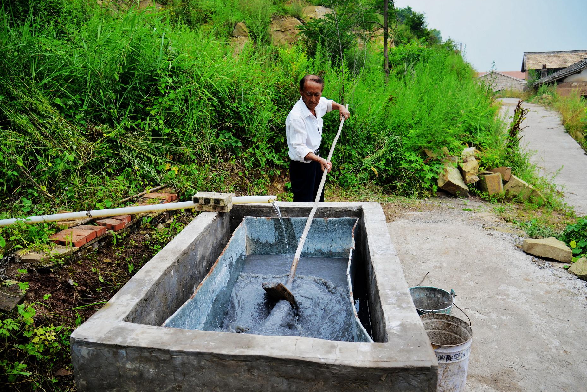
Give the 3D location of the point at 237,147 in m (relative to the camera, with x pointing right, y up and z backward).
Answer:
(-0.71, 0.61, -4.87)

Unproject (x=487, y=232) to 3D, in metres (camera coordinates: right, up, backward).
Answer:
(2.30, -0.43, -4.59)

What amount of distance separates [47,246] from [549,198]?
6.29 metres

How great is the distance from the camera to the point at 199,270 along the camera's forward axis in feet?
8.35

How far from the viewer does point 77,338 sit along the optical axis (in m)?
1.49

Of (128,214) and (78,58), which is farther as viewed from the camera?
(78,58)

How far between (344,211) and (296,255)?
2.23 feet

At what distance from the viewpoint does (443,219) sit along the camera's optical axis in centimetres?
504

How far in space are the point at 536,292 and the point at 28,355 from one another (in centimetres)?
371

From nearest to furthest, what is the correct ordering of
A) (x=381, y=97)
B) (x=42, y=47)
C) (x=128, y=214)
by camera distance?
(x=128, y=214) → (x=42, y=47) → (x=381, y=97)

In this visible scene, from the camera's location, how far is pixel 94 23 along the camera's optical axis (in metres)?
4.39

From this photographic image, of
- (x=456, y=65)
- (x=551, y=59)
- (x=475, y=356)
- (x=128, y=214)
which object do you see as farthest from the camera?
(x=551, y=59)

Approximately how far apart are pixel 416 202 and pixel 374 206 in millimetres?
2797

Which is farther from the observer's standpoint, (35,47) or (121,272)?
(35,47)

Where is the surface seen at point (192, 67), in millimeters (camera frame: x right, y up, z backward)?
(-1151, 1464, -4400)

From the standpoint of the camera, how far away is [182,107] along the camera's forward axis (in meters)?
4.23

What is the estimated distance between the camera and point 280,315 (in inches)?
90.3

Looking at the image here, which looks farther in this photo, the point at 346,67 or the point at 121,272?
the point at 346,67

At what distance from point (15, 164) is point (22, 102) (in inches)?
23.3

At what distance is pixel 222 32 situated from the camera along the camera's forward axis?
287 inches

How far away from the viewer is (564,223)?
477 centimetres

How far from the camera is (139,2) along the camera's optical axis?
7313 mm

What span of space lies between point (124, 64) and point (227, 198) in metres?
2.15
